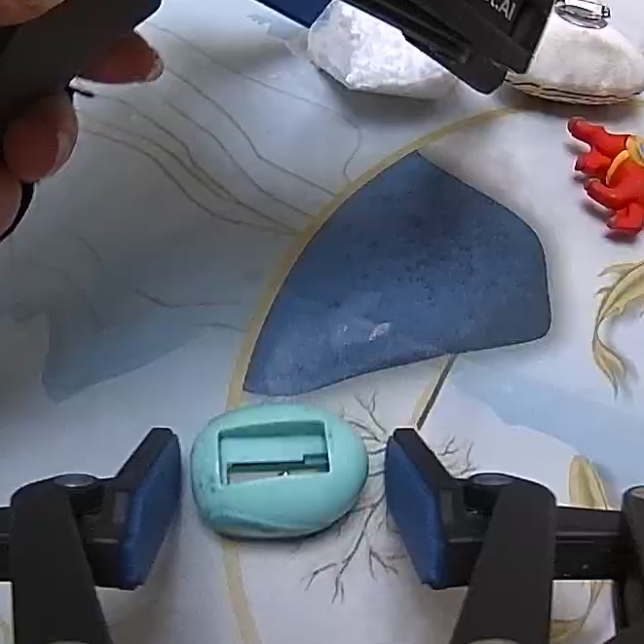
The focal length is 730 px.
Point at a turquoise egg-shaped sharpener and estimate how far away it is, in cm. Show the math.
Location: (270, 468)
Edges: (279, 403), (279, 537)
Apparent size = 537 - 403 = 134 px
Actual size ~ 3.0 cm
Depth = focal length * actual size / apparent size = 730 * 3.0 / 134 = 16.3 cm
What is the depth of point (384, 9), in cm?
14.2
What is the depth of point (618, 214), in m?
0.20
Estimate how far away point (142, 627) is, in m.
0.15
